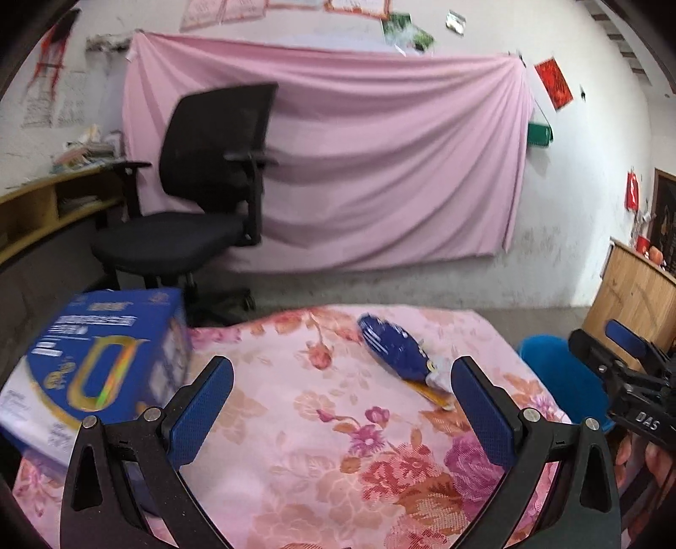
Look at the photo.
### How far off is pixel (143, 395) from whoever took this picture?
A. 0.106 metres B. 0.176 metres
A. 0.106 metres

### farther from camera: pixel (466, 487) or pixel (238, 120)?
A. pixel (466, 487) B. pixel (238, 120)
B. pixel (238, 120)

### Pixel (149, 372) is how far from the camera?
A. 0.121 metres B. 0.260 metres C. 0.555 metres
A. 0.121 metres

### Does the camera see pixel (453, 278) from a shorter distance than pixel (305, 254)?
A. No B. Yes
A. No

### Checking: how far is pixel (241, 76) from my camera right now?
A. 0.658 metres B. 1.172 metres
A. 0.658 metres

